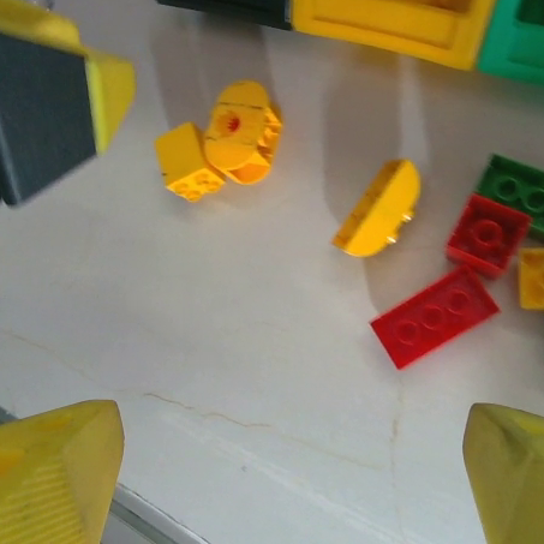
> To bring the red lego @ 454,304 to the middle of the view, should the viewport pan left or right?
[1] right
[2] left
1
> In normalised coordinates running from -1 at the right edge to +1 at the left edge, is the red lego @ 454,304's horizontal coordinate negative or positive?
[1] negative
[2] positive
1
